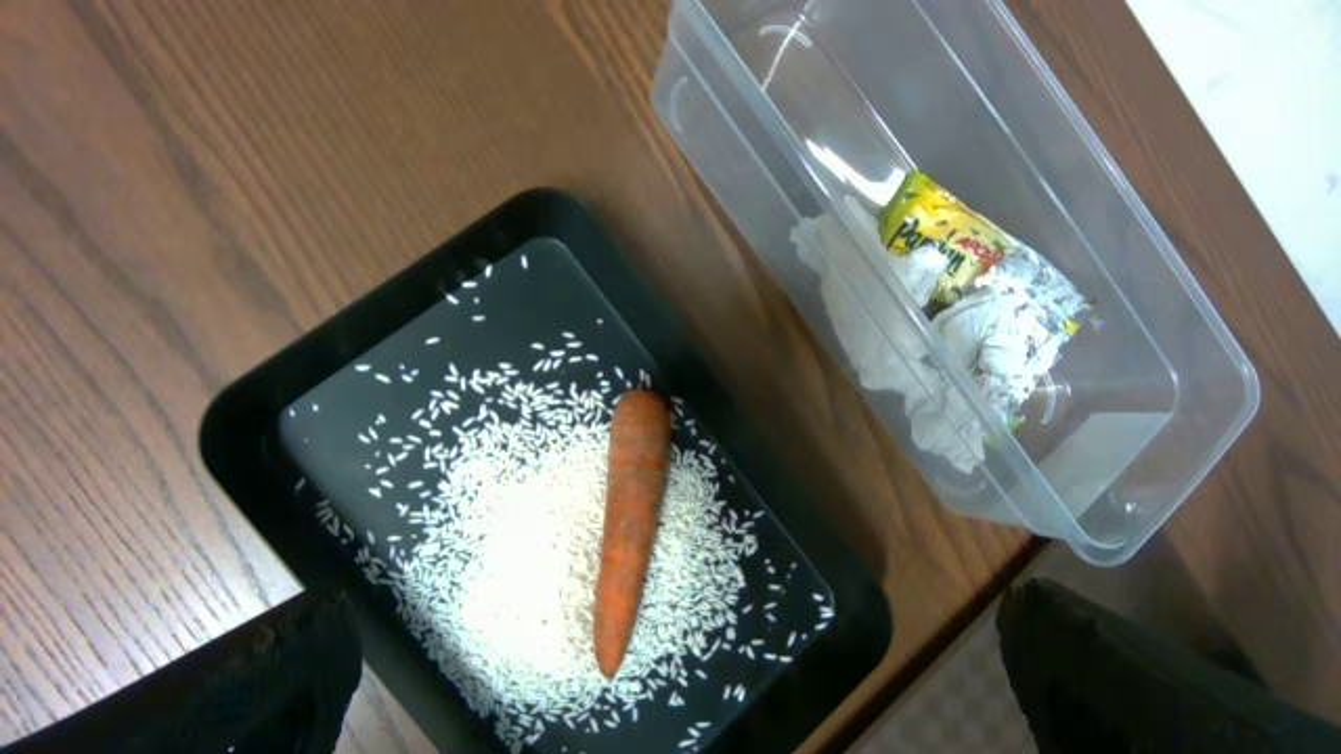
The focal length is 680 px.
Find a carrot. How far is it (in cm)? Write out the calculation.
Location: (640, 428)
Edge pixels: (619, 668), (645, 390)
Size in the image = √((645 - 619)² + (668 - 390)²) = 279 px
Physical size ≈ 12.8 cm
Depth = focal length · physical size / size in the image = 680 · 12.8 / 279 = 31.2 cm
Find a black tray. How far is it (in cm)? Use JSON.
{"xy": [277, 442], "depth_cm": 29.7}
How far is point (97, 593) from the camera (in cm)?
27.9
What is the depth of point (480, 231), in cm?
30.6
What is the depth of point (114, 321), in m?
0.291
